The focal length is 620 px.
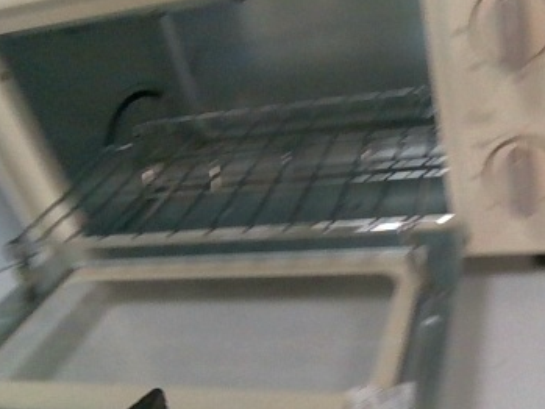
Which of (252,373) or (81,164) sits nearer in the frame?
(252,373)

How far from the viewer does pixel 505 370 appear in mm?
297

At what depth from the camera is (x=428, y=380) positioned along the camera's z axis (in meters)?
0.25

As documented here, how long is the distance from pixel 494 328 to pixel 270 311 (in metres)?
0.14

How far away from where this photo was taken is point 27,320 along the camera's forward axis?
1.247ft

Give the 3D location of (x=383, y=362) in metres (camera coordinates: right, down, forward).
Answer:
(0.049, 0.070, 0.268)

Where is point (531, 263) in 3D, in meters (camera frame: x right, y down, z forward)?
(0.159, 0.035, 0.365)

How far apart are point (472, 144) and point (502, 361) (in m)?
0.11

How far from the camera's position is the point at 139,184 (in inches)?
19.66

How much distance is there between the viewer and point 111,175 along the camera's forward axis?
18.89 inches

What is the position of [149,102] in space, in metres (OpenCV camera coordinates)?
(-0.099, -0.082, 0.535)

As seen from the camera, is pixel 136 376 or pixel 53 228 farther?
pixel 53 228

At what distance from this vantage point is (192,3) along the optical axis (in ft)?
1.05

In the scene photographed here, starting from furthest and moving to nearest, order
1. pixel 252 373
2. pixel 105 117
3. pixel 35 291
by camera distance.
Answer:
pixel 105 117
pixel 35 291
pixel 252 373

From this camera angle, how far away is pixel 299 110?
53.7cm

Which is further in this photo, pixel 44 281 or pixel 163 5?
pixel 44 281

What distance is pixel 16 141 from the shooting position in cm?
41.5

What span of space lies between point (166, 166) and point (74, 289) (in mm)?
123

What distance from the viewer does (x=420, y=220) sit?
34.7 centimetres

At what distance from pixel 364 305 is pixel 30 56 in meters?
0.26

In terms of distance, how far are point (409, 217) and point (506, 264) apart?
0.07 meters

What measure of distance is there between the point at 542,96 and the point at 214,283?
0.25 metres

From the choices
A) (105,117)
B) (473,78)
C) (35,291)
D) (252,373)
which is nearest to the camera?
(473,78)
